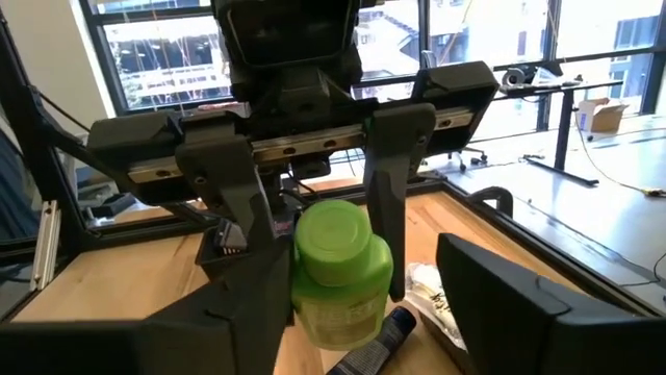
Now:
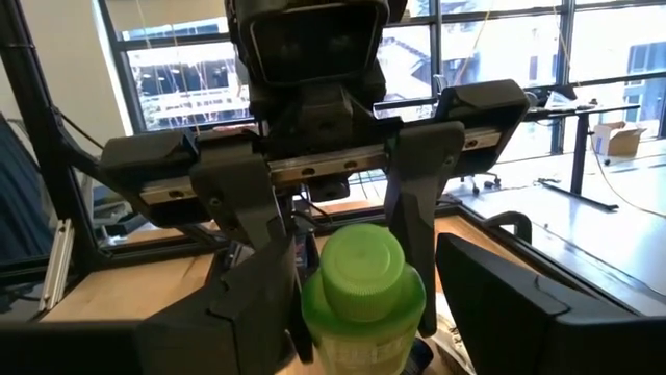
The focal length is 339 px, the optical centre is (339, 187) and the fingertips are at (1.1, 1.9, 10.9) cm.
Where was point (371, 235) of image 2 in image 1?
[340, 210]
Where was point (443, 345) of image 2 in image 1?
[424, 311]
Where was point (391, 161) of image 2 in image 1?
[368, 141]
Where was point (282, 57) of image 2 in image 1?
[261, 42]
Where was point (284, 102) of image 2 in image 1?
[265, 85]
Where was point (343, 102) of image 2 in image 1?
[321, 85]
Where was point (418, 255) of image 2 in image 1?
[390, 228]
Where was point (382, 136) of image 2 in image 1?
[360, 116]
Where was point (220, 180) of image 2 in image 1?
[204, 160]
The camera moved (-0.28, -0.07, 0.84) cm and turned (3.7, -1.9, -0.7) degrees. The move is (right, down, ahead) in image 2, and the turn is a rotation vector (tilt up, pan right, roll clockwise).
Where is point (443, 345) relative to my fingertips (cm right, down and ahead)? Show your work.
Same point in image 1: (424, 311)
Lens distortion: small
Without the rotation = (424, 311) rotated by (-3.7, 1.9, 0.7) degrees = (437, 339)
Disparity in x = 437 - 443 = -6 px, too small to triangulate
Depth by eye ≈ 27.6 cm
Right of the camera ≈ 8.6 cm
Down from the camera ≈ 13.0 cm
From the fingertips = (right, down, depth) - fingertips = (8.6, 13.0, 27.6) - (1.1, 1.9, 10.9) = (7.5, 11.1, 16.7) cm
Between the fingers? no
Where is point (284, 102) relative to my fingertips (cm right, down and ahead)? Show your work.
Same point in image 1: (265, 85)
Lens distortion: small
Without the rotation = (265, 85) rotated by (-3.7, 1.9, 0.7) degrees = (279, 108)
Disparity in y = 108 - 102 = 6 px, too small to triangulate
Depth by eye ≈ 15.1 cm
Right of the camera = (x - centre x) · depth / focal length = (284 - 339) · 15.1 / 339 = -2.4 cm
Down from the camera = (y - centre y) · depth / focal length = (102 - 187) · 15.1 / 339 = -3.8 cm
From the fingertips = (right, down, depth) - fingertips = (-2.4, -3.8, 15.1) - (1.1, 1.9, 10.9) = (-3.5, -5.7, 4.2) cm
Between the fingers? no
